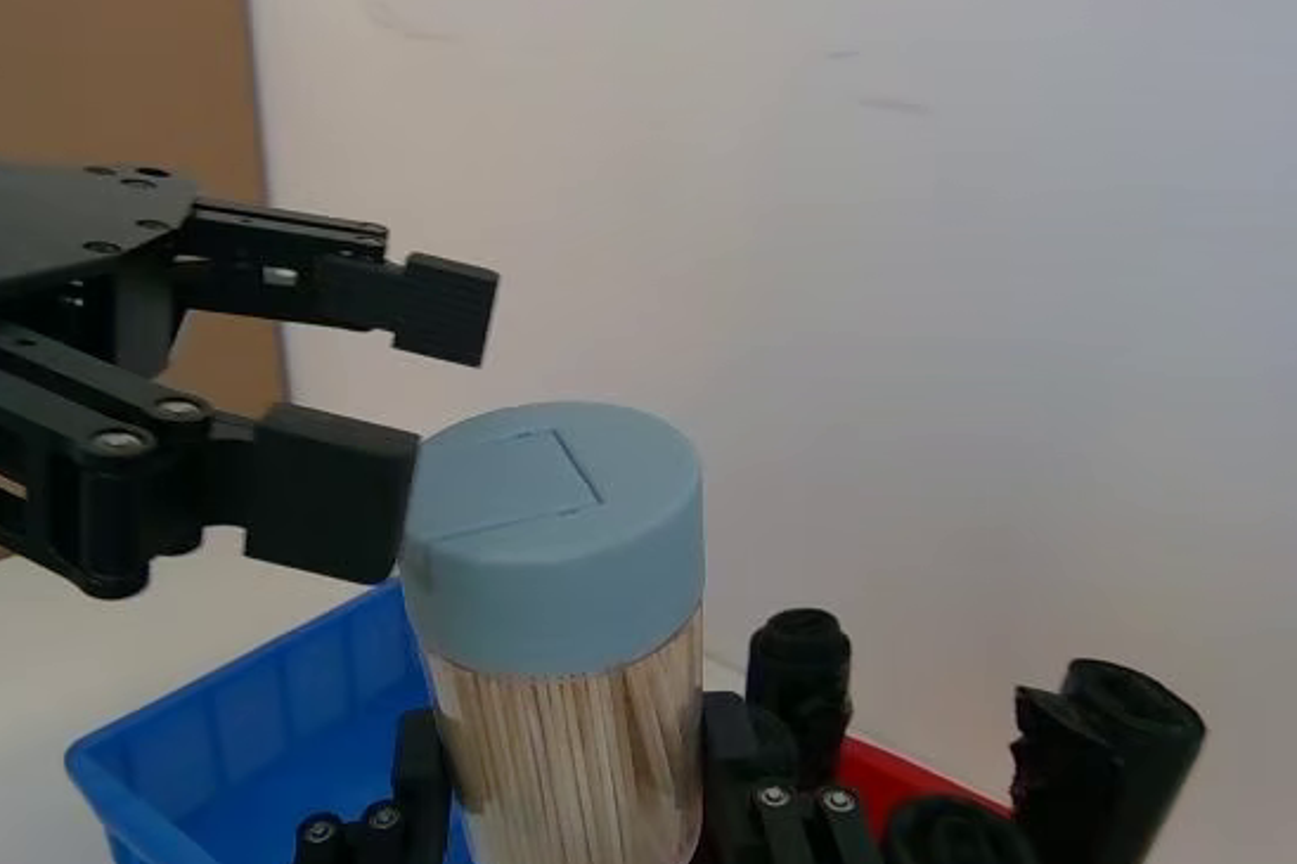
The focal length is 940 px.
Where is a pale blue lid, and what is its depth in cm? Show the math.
Pixel: (552, 533)
Edges: (405, 538), (701, 538)
Apparent size = 701 - 405 = 296 px
Actual size ≈ 4.2 cm
Depth = focal length * actual size / apparent size = 940 * 4.2 / 296 = 13.3 cm
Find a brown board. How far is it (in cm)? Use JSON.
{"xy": [13, 17], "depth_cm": 65.4}
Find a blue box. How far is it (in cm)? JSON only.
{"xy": [202, 782], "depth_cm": 48.2}
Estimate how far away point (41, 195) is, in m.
0.152
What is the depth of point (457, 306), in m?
0.184
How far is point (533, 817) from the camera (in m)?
0.141
